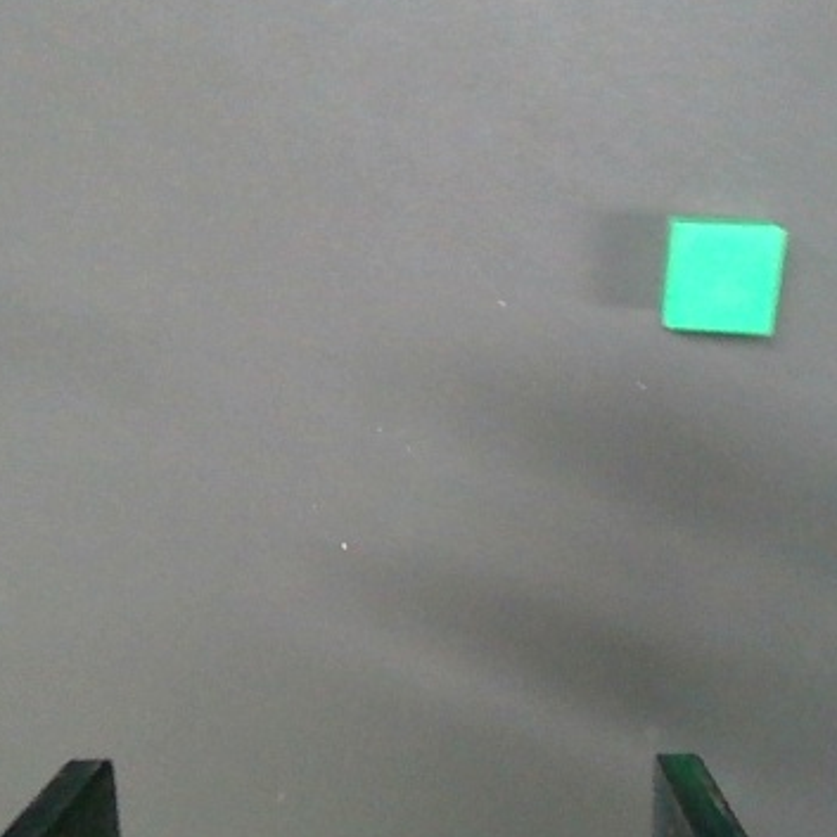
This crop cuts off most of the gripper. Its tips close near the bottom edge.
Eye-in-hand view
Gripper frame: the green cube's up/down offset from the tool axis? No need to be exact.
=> 5 inches up
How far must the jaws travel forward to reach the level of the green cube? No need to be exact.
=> around 6 inches
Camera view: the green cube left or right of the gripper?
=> right
